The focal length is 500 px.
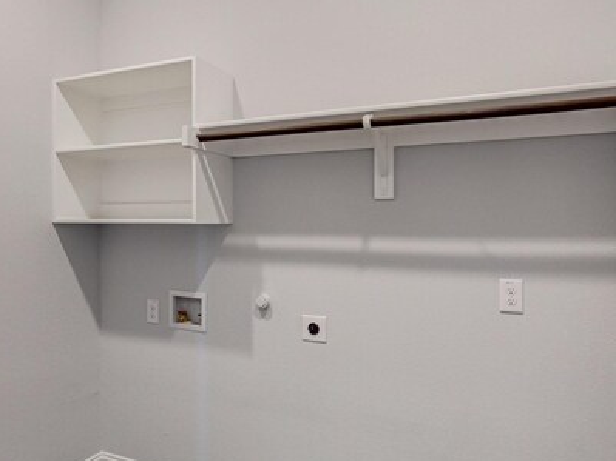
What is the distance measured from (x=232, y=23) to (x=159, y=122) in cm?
56

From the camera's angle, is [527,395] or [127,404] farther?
[127,404]

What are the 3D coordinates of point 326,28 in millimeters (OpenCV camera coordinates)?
(69, -815, 1994)

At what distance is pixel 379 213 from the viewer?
1931 millimetres

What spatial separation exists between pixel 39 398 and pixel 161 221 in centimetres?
99

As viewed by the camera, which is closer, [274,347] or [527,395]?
[527,395]

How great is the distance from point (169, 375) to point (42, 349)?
58 centimetres

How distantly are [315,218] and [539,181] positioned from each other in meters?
0.80

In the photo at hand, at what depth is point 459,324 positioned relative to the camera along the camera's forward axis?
6.05 feet

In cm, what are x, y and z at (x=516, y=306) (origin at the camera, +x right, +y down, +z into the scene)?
(70, 25, 177)

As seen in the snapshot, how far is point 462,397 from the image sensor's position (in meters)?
1.84

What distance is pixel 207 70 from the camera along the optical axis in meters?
1.98

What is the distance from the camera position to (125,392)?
241 centimetres

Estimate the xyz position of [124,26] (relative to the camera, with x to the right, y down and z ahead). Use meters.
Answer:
(-0.92, -1.02, 2.38)

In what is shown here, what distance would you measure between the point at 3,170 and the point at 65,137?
355 millimetres

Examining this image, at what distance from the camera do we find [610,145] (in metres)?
1.68

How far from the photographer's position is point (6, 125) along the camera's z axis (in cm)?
195

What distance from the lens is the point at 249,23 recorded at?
6.93 feet

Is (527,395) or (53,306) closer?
(527,395)

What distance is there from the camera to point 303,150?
2.00 m

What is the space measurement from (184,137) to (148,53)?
0.76 metres
